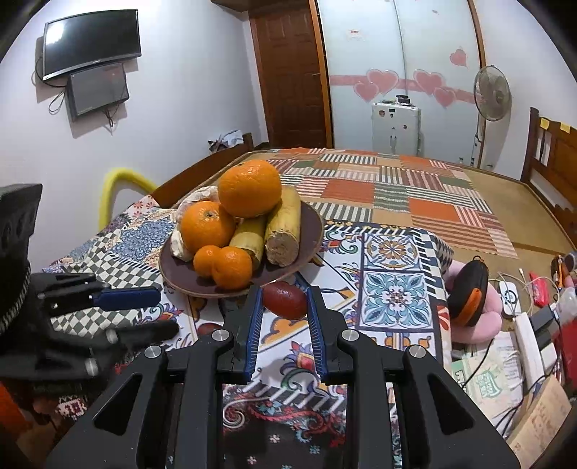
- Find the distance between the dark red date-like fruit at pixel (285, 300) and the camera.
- Roughly 4.4 in.
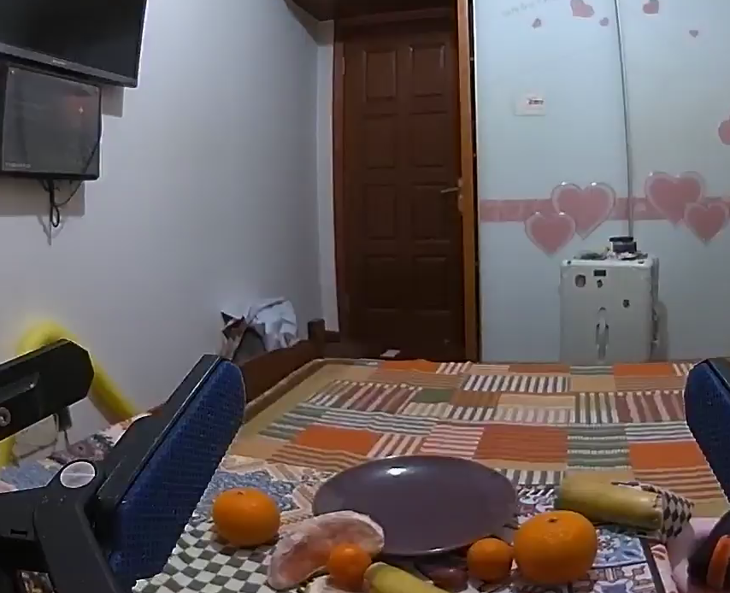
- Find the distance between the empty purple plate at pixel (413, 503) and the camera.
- Roughly 19.9 in.
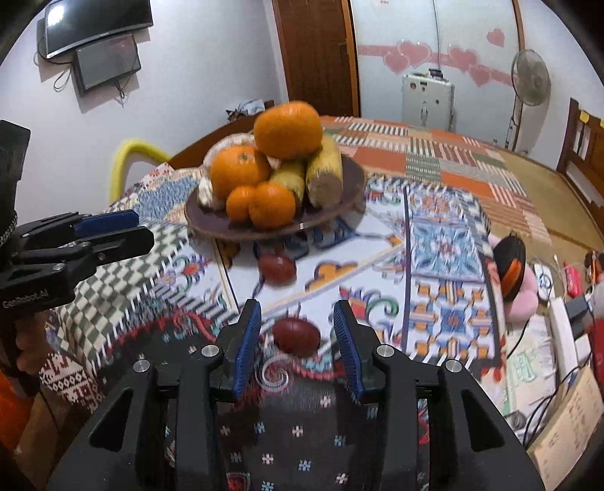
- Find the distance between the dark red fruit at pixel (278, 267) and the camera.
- Roughly 6.3 in.
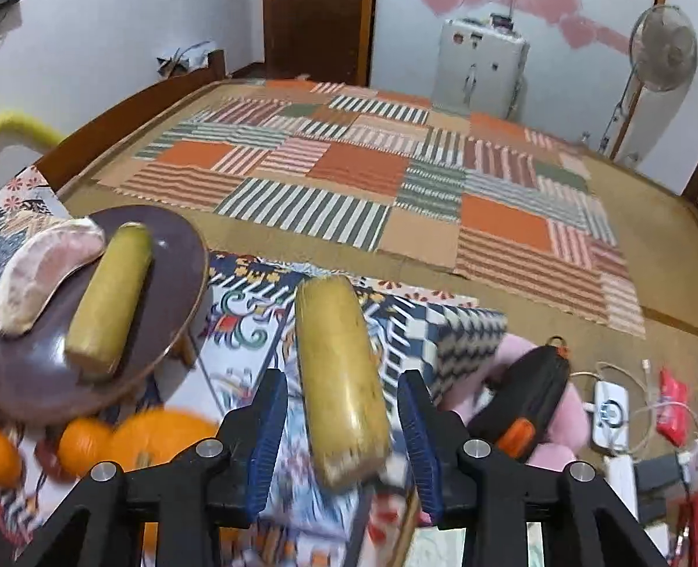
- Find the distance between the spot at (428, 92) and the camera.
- Roughly 68.7 in.
